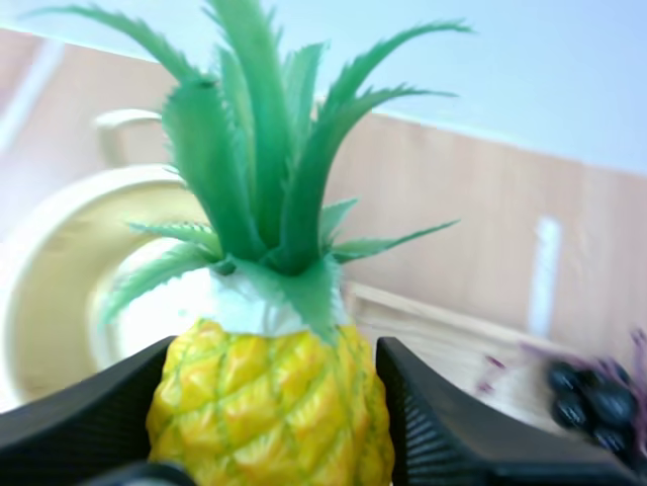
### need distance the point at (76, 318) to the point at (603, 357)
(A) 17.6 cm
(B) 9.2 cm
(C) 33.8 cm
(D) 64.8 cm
(C) 33.8 cm

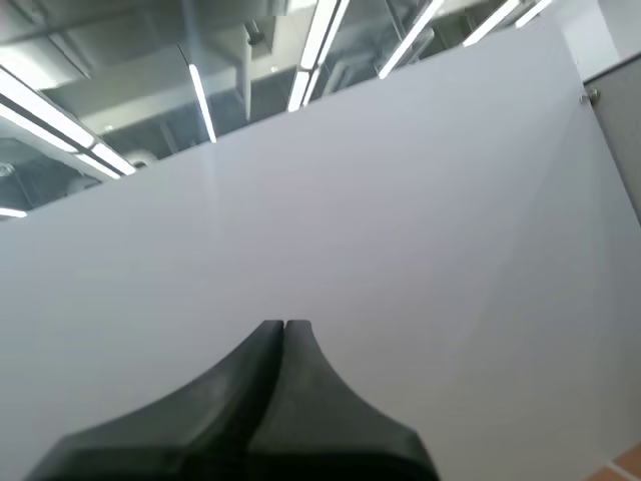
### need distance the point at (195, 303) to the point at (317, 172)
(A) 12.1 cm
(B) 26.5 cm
(B) 26.5 cm

